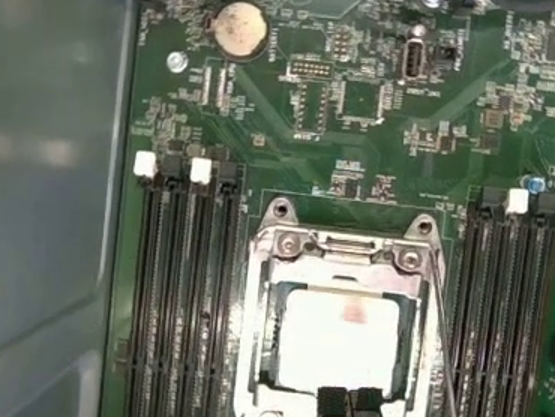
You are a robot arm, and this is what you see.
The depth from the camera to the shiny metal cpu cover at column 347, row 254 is two hundred twenty-five millimetres.
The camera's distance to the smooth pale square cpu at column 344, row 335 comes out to two hundred twenty-five millimetres.
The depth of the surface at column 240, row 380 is two hundred thirty-seven millimetres.
